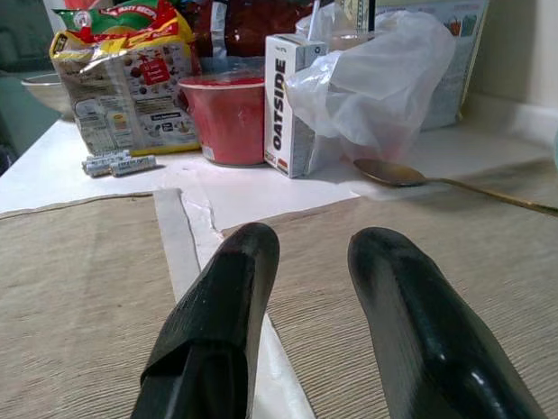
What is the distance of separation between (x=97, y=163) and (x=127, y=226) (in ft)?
0.496

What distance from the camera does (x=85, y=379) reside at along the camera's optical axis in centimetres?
16.3

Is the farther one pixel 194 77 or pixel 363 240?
pixel 194 77

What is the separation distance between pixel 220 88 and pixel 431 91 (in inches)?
7.84

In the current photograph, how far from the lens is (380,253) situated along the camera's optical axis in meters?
0.084

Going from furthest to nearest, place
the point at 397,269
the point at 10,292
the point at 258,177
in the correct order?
the point at 258,177
the point at 10,292
the point at 397,269

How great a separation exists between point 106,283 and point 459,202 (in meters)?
0.265

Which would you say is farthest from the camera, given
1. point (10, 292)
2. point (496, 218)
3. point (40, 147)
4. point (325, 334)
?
point (40, 147)

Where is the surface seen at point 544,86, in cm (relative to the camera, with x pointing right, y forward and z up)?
(28.8, 38.4, 13.4)

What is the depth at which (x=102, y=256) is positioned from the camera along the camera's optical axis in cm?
25.2

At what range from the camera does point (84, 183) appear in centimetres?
38.0

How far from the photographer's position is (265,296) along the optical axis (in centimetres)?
9.2

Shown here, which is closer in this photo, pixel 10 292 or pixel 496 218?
pixel 10 292

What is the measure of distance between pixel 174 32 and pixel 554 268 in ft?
1.335

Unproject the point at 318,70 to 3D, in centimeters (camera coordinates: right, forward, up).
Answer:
(2.9, 26.1, 10.1)

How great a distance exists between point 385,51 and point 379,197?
4.54 inches

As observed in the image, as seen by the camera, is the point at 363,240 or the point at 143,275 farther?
the point at 143,275

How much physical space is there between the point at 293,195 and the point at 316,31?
14.4 cm

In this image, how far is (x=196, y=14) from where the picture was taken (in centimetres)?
47.8

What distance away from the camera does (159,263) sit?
0.241 meters

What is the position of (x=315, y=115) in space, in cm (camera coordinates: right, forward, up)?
(2.8, 27.6, 7.2)

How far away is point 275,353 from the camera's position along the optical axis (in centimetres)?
17.1

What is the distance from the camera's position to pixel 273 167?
383 mm
